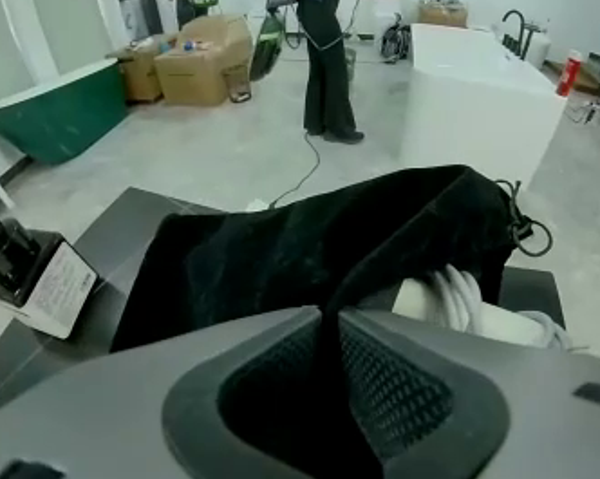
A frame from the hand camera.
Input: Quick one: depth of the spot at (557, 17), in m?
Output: around 1.888 metres
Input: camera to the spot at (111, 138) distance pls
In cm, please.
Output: around 194.3 centimetres
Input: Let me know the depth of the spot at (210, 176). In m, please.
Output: around 1.526 metres
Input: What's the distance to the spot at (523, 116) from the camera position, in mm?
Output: around 934 millimetres
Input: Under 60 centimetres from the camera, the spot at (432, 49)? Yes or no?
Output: no
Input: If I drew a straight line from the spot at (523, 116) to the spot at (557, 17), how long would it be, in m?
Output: around 3.388 metres
